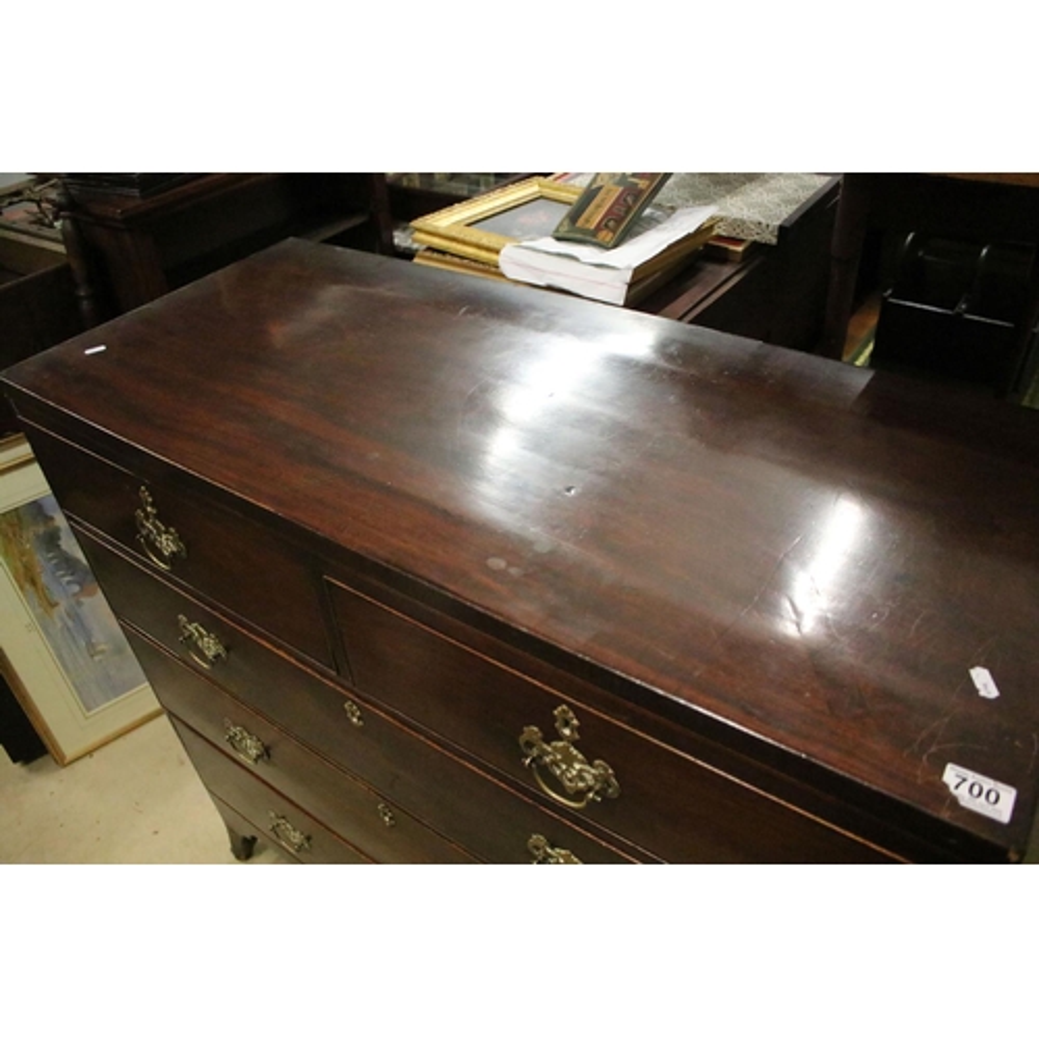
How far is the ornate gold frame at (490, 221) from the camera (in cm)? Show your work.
Edges: (423, 248), (582, 187)
Physical size: about 24.4 cm
Apparent size = sqrt((582 - 423)^2 + (248 - 187)^2) = 170 px
Focal length: about 860 px
Depth = focal length * physical size / apparent size = 860 * 24.4 / 170 = 123.4 cm
